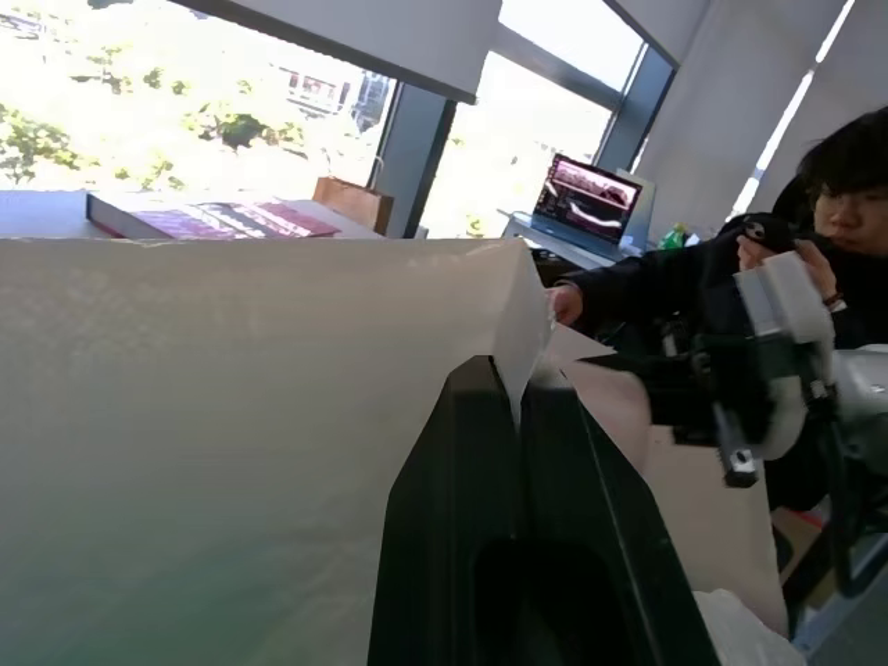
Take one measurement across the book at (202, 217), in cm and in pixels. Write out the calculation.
Actual size ~ 25.3 cm
Opposite edges: (88, 217), (312, 217)
Size in the image = 312 - 88 = 224 px
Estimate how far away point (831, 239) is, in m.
0.889
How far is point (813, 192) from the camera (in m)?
0.912
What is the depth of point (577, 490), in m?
0.063
